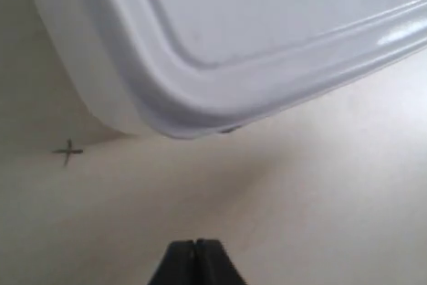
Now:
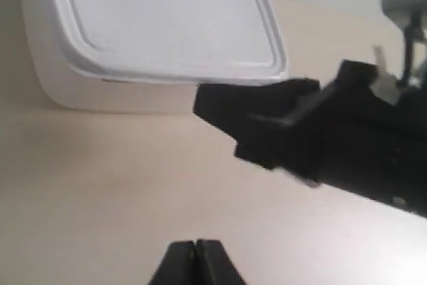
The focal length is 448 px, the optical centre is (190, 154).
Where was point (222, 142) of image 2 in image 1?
out of view
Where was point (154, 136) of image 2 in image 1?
out of view
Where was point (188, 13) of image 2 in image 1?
out of view
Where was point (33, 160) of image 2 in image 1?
out of view
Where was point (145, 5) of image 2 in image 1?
out of view
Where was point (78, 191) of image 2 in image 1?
out of view
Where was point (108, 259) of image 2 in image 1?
out of view
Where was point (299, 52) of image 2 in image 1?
out of view
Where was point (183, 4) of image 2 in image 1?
out of view
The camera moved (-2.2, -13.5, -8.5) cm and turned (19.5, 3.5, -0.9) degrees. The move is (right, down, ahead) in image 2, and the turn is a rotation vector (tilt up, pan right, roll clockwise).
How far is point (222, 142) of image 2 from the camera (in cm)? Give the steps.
In image 1: out of view, so can't triangulate
Estimated depth ≈ 37.7 cm
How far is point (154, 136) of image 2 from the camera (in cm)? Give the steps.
In image 1: out of view, so can't triangulate
Estimated depth ≈ 34.1 cm
